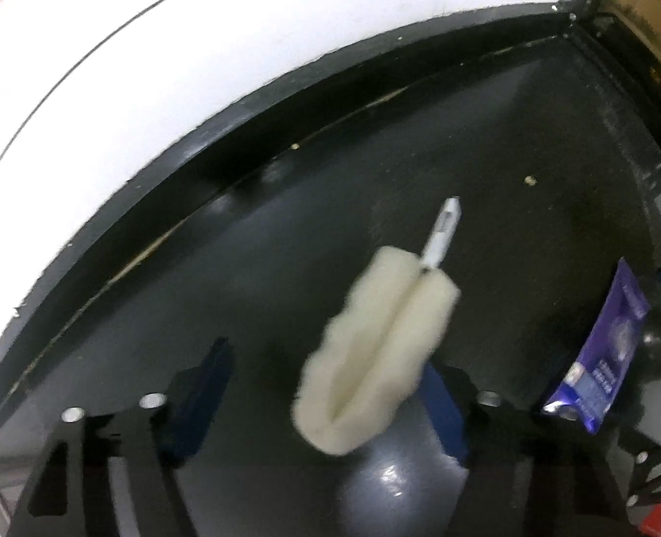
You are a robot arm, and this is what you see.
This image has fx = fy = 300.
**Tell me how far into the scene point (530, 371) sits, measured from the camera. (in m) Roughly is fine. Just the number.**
0.14

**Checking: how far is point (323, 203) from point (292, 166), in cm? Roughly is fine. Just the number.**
3

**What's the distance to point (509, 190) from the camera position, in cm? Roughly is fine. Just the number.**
16

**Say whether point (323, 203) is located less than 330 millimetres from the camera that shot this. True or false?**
True

